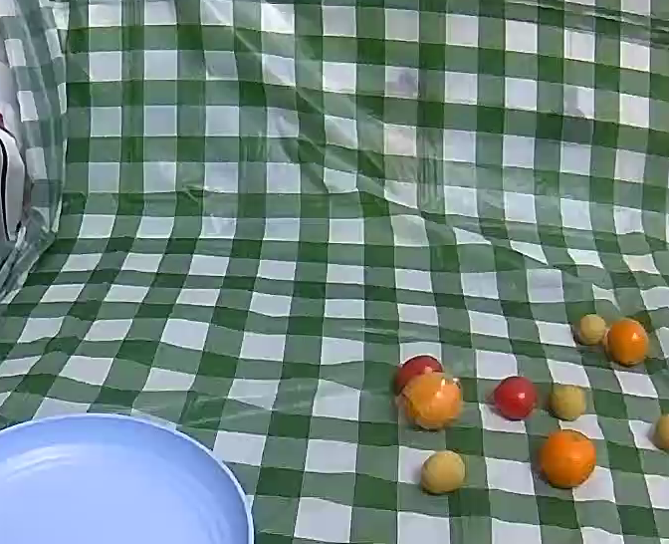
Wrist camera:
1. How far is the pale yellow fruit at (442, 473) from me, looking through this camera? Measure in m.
Around 0.446 meters.
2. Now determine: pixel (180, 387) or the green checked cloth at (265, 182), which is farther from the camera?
The green checked cloth at (265, 182).
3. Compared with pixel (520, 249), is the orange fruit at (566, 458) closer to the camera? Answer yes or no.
Yes.
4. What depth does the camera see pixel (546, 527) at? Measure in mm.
Around 429 millimeters.
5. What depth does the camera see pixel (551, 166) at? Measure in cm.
Around 73.5 centimeters.
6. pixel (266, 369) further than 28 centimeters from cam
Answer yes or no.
Yes.
